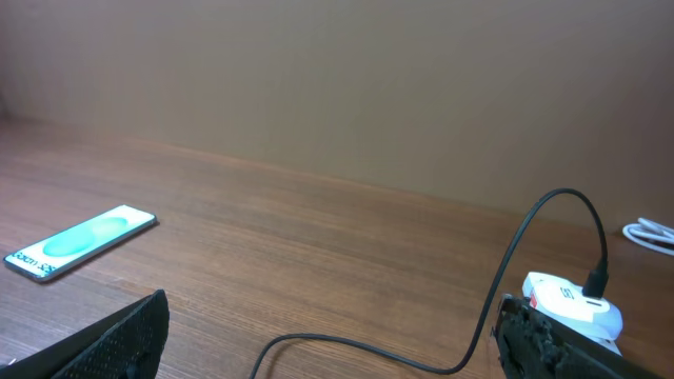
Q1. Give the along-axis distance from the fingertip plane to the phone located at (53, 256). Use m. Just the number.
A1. 0.228

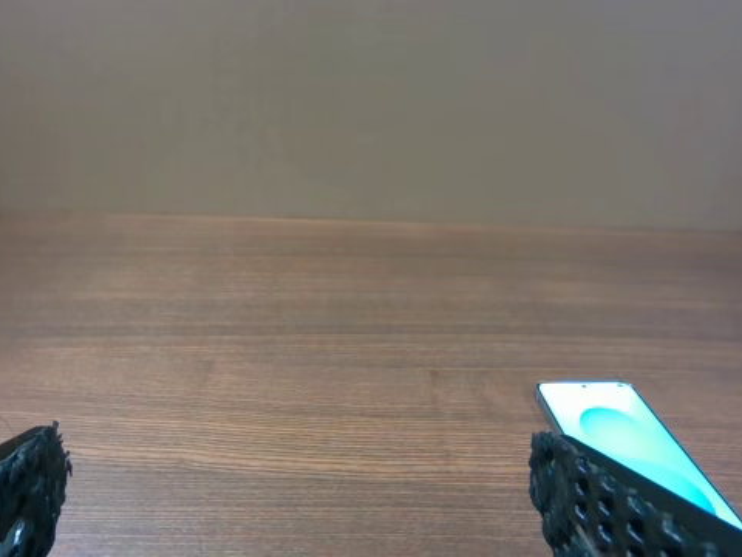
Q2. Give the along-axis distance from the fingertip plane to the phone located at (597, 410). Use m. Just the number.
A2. 0.192

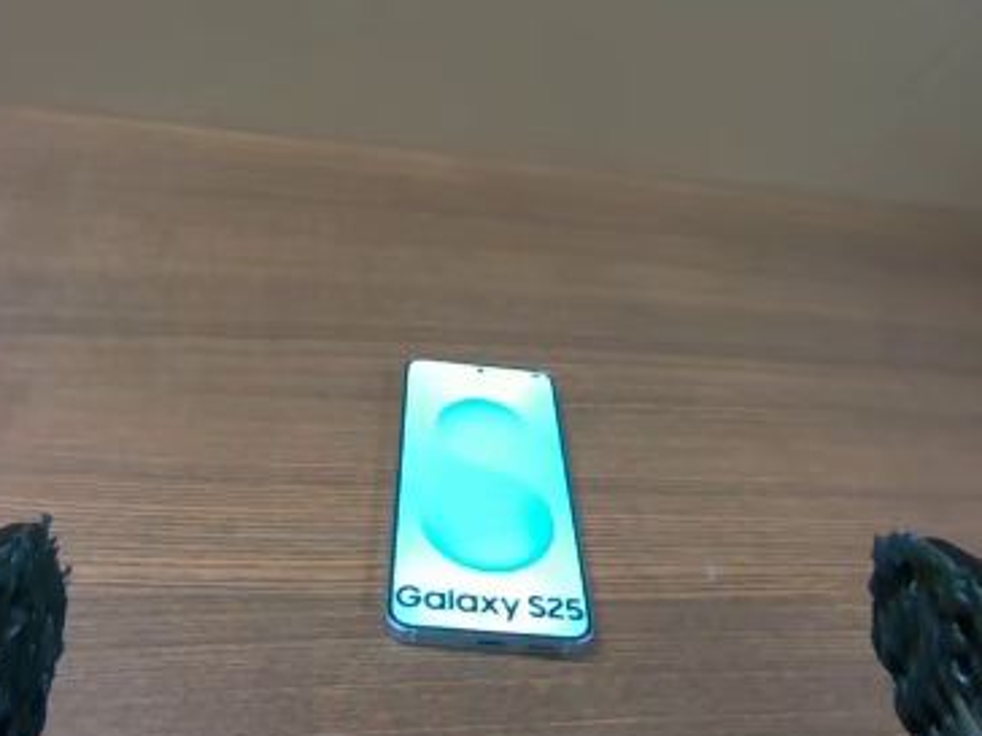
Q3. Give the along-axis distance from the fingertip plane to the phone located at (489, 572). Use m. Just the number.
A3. 0.159

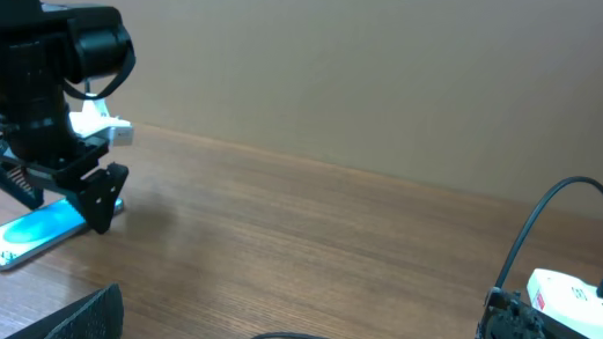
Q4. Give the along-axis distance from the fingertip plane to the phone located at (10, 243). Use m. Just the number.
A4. 0.235

